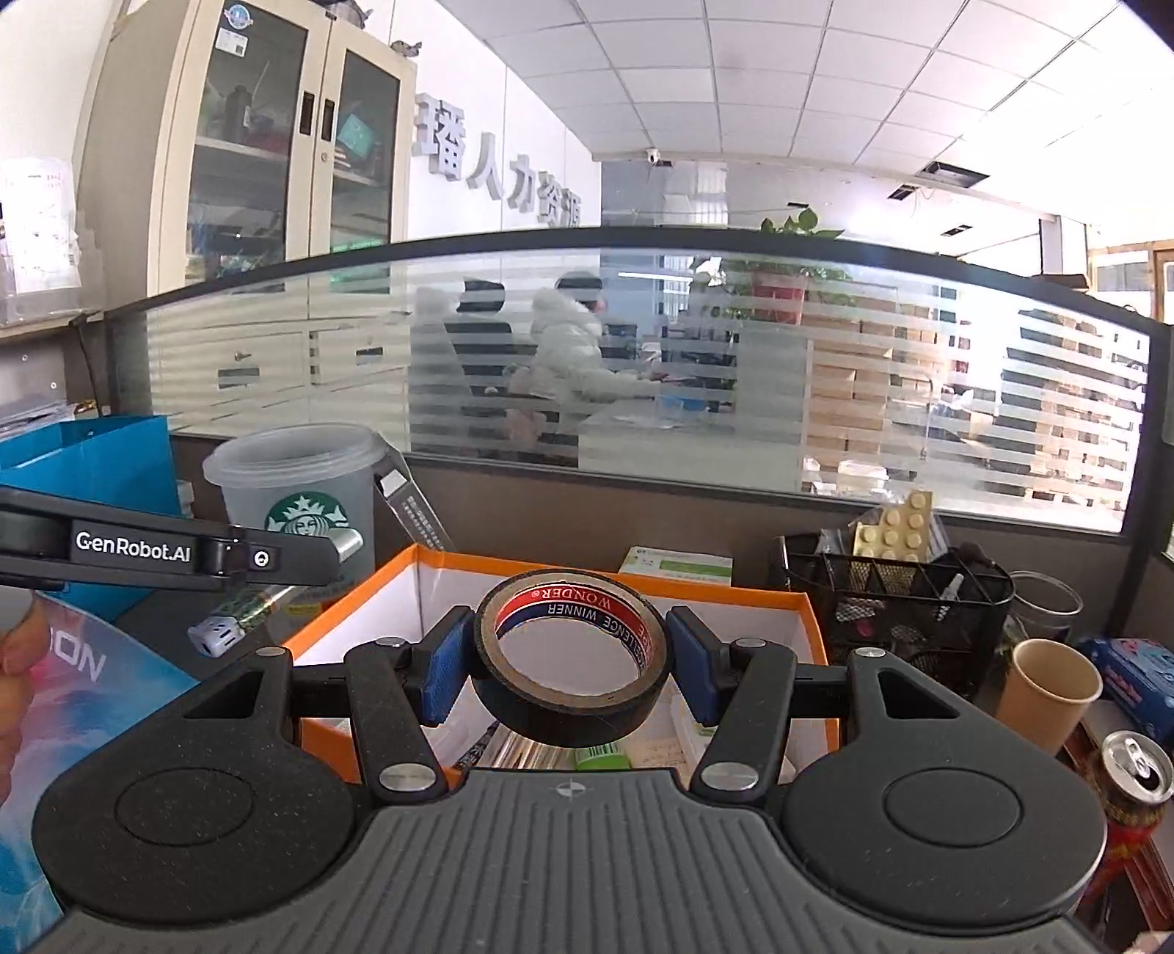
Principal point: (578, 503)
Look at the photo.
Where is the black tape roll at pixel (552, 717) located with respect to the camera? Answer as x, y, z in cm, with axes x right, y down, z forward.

(-0.3, 4.8, 10.8)

